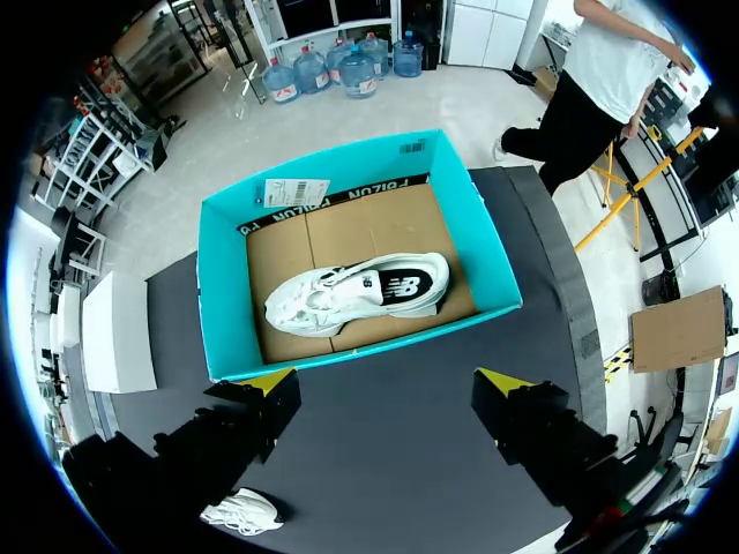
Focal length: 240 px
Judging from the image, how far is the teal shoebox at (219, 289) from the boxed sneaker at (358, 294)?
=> 223 millimeters
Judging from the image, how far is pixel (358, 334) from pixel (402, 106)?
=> 1856 millimeters
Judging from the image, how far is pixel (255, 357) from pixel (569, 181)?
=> 2084 millimeters
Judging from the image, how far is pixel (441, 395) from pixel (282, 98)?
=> 2408 millimeters
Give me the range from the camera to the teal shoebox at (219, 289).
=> 313 millimeters
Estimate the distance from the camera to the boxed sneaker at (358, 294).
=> 312 millimeters
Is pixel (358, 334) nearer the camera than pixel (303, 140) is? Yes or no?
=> yes
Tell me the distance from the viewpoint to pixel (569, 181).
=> 1330 millimeters
